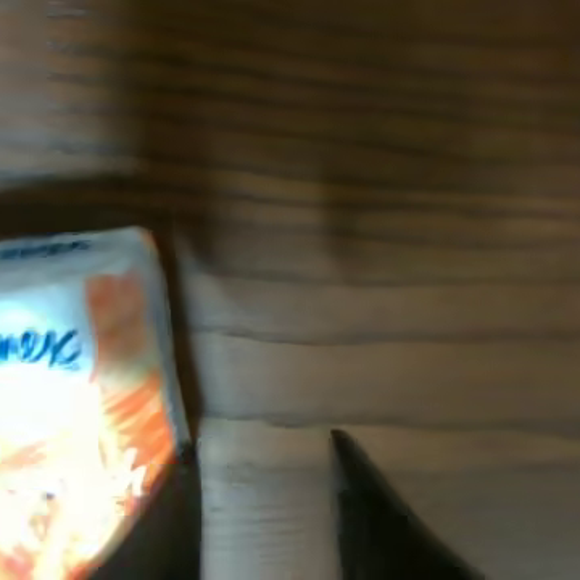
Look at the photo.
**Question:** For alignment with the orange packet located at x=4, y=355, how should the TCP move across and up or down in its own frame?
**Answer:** left by 42 millimeters, then up by 23 millimeters

